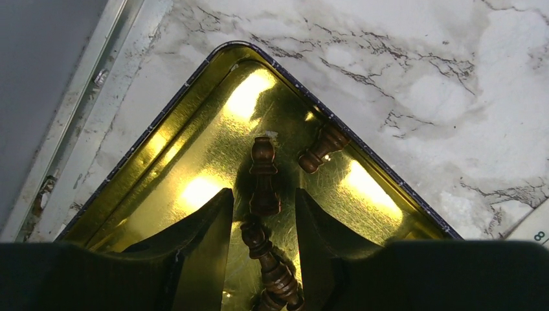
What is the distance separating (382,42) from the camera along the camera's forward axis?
0.507ft

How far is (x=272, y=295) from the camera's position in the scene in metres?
0.166

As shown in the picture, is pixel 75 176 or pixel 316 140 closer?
pixel 316 140

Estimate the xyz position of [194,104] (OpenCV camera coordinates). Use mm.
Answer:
(-43, -28, 145)

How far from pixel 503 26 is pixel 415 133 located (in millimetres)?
73

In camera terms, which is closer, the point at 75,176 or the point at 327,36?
the point at 327,36

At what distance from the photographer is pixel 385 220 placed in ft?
0.560

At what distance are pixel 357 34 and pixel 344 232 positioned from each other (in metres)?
0.116

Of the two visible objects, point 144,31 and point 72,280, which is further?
point 144,31

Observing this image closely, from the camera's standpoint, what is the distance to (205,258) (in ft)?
0.283

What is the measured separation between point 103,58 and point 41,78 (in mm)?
40

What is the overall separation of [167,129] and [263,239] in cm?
8.0

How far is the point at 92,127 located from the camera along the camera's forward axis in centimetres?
18.6

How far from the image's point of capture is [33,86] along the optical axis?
0.569 ft

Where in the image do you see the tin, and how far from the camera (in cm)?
[162,148], 15.7 cm

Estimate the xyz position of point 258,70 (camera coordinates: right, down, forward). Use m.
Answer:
(-0.010, -0.049, 0.156)

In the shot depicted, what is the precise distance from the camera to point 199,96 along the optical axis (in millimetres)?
141

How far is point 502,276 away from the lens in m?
0.032
